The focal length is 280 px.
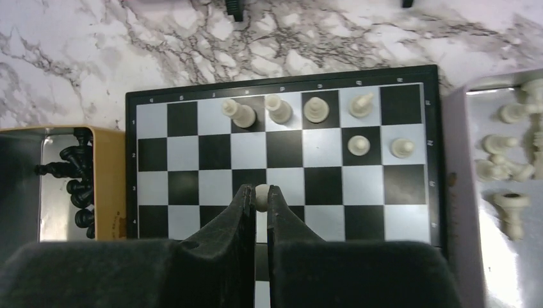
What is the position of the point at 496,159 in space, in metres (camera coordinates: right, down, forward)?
(0.173, 0.003, 0.213)

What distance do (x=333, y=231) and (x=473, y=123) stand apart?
0.143 meters

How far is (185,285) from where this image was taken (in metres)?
0.040

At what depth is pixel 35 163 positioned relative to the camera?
0.963 feet

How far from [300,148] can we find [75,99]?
0.841ft

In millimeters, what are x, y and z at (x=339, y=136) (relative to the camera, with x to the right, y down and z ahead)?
(55, -15, 229)

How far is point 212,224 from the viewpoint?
0.092 m

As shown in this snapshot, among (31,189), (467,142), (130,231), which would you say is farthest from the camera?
(31,189)

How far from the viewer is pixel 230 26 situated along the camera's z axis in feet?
0.884

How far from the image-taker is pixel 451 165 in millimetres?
208

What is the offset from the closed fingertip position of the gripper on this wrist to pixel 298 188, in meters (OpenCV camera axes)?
(0.026, 0.009, 0.085)

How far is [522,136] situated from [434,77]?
0.270 feet

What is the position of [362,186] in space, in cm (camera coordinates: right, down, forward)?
(7.2, 2.5, 22.4)

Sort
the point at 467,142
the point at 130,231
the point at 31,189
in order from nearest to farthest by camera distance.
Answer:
the point at 467,142 < the point at 130,231 < the point at 31,189

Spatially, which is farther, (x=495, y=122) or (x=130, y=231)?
(x=130, y=231)

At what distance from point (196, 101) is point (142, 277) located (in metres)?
0.239

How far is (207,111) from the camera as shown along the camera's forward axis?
0.253 metres

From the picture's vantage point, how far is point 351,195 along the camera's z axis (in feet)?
0.740

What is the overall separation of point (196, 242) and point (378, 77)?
0.666ft

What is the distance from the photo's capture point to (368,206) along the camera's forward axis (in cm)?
22.3

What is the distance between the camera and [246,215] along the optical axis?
10.1 cm

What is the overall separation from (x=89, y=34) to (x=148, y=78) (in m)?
0.091

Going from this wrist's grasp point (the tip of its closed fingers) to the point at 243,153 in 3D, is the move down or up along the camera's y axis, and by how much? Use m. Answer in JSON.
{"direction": "up", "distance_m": 0.021}

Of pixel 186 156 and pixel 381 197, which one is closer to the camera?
pixel 381 197

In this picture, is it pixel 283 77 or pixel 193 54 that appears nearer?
pixel 283 77

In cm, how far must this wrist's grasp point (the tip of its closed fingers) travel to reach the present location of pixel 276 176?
8.9

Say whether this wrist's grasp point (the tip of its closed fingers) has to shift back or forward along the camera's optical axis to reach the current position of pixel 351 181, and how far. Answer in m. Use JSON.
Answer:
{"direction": "forward", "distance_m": 0.077}
